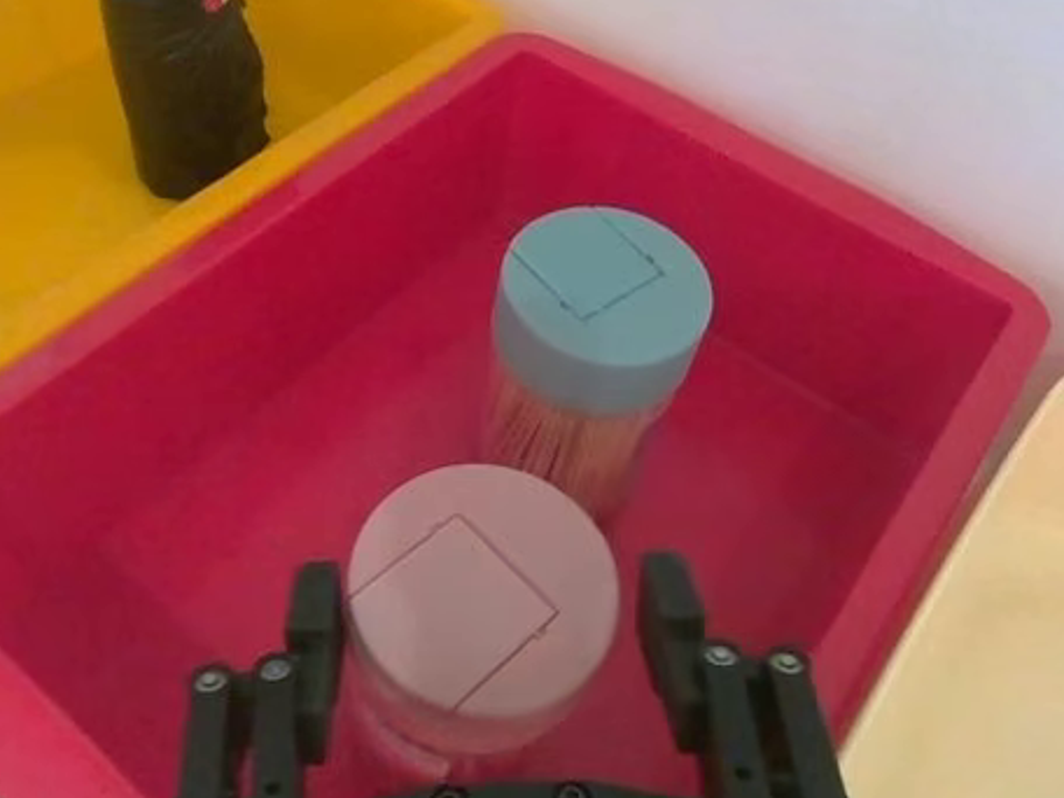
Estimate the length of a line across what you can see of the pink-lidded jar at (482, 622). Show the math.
Physical span ~ 4.8 cm
Opposite edges: (352, 625), (617, 619)
Span in pixels = sqrt((617 - 352)**2 + (625 - 619)**2) = 265 px
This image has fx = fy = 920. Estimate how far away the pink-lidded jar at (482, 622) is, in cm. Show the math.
Depth = focal length * physical span / span in pixels = 920 * 4.8 / 265 = 16.7 cm
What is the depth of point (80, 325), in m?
0.207
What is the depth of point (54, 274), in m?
0.308
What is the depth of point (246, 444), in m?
0.268
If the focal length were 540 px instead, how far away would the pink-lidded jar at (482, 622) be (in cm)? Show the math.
Depth = focal length * physical span / span in pixels = 540 * 4.8 / 265 = 9.8 cm
